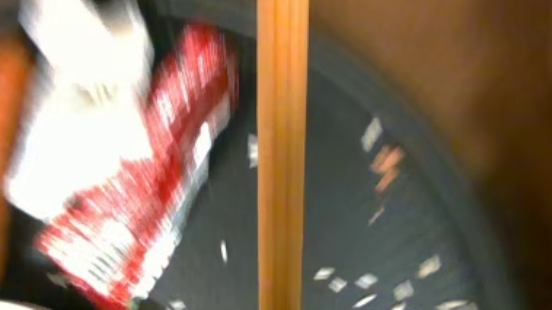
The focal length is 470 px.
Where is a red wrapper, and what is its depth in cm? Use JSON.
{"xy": [109, 239], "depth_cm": 21.9}
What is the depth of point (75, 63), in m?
0.195
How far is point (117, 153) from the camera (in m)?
0.204
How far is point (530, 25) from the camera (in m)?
0.191
